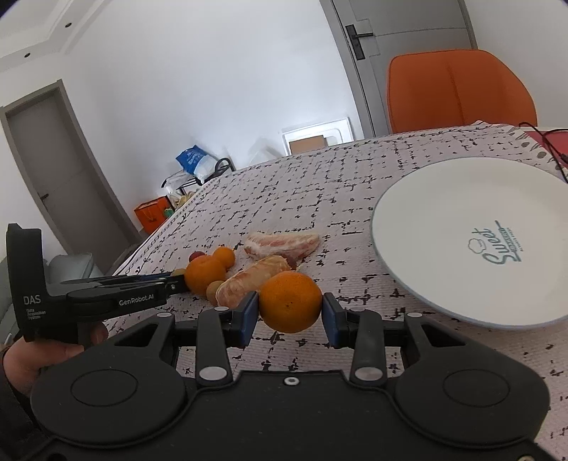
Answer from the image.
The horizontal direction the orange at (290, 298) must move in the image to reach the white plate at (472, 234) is right.
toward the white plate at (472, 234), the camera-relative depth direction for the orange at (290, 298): farther
